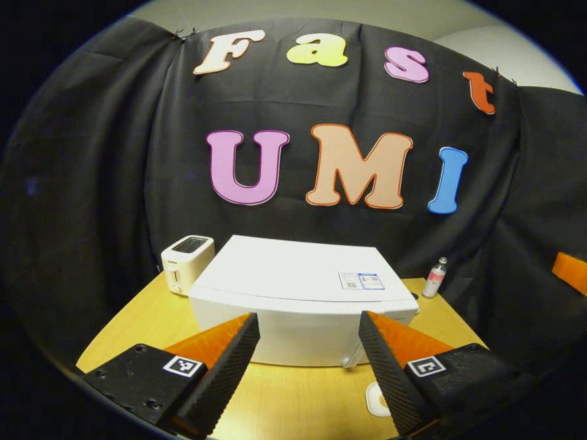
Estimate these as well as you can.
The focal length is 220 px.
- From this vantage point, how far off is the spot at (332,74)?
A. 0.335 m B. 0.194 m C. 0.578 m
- C
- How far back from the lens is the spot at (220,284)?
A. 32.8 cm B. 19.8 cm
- A
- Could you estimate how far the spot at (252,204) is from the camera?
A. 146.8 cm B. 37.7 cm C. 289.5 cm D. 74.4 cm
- D
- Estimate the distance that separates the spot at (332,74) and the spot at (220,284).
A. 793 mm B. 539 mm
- A
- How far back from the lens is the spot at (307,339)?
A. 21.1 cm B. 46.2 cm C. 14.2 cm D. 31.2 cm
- D
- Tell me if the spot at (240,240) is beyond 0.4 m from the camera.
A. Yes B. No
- A
